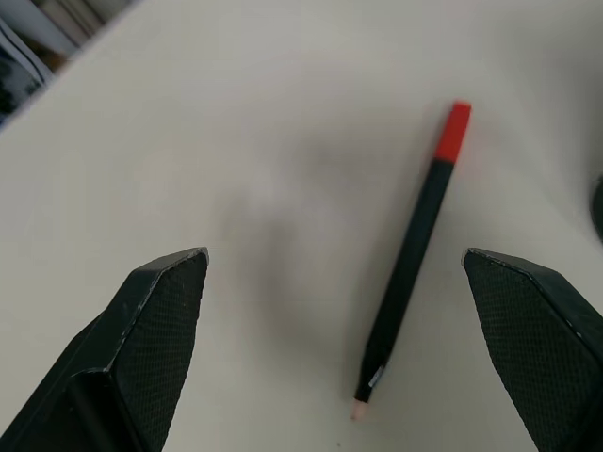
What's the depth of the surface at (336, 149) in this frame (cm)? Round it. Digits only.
16
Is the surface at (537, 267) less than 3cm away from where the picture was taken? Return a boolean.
False
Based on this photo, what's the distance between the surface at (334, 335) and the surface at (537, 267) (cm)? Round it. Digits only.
7
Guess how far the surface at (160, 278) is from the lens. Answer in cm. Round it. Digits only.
7
